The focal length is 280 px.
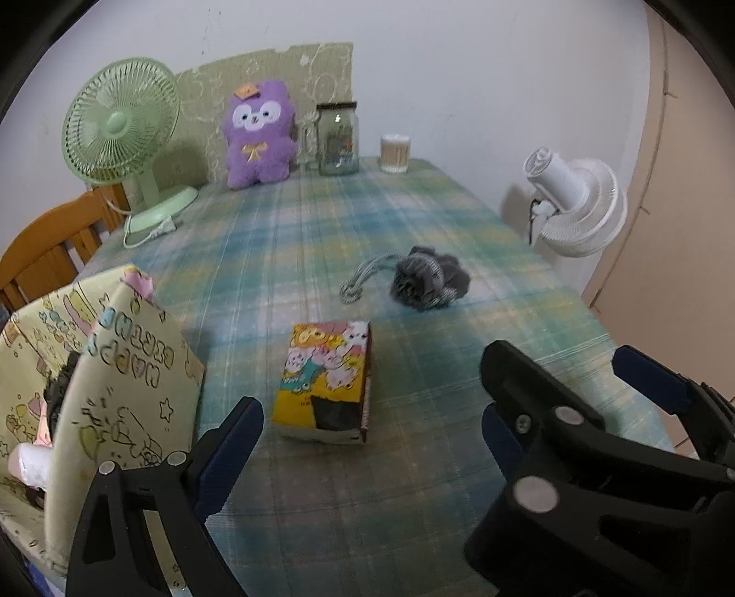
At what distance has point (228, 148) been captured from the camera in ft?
1.313

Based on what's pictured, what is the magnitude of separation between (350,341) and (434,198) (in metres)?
0.315

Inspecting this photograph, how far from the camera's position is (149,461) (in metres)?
0.090

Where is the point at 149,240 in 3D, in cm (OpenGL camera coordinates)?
(-35.1, 12.9, -33.3)

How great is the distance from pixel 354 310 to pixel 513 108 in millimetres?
696

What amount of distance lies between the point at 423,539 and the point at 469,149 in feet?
2.419

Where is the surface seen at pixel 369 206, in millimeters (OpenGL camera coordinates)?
(-1, 155, -361)

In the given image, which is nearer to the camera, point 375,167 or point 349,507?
point 349,507

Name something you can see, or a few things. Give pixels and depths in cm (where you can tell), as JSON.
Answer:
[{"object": "white fan", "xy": [579, 202], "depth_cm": 48.7}, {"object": "green desk fan", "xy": [122, 124]}, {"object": "purple plush toy", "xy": [260, 133], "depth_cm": 38.6}, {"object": "cartoon-printed box", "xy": [329, 381], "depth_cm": 15.0}, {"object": "glass jar", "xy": [339, 138]}]

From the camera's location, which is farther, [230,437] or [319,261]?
[319,261]

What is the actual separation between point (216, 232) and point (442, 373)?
13.07 inches

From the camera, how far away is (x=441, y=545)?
109 millimetres

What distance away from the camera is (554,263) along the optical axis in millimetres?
937

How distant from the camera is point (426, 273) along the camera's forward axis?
0.660 feet

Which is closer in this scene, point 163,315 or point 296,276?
point 163,315

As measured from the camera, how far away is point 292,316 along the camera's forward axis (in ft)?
0.722

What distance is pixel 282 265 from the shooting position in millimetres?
268

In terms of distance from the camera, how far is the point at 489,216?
0.359 meters
